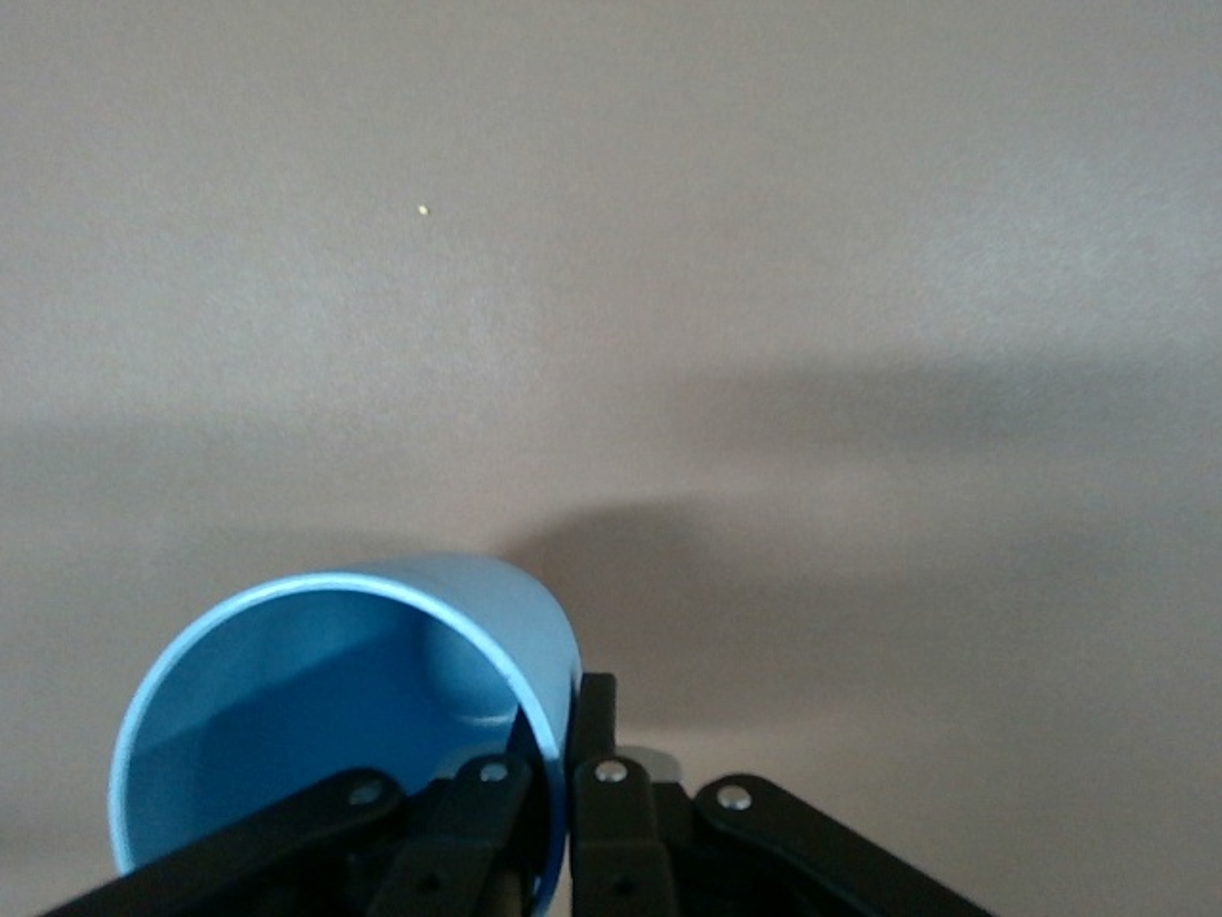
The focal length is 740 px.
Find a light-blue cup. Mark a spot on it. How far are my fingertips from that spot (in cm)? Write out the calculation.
Where the fingertips would meet: pixel (570, 746), depth ≈ 16.4 cm
Light-blue cup: pixel (396, 667), depth ≈ 21.1 cm
Ahead = object depth − fingertip depth = 21.1 − 16.4 = 4.7 cm
Right of the fingertips ≈ -5.3 cm
Down from the fingertips ≈ -0.5 cm
Distance = √(ahead² + right² + down²) = √(4.7² + (-5.3)² + (-0.5)²) = 7.1 cm
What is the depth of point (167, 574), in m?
0.252
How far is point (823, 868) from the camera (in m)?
0.097
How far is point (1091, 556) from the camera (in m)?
0.241
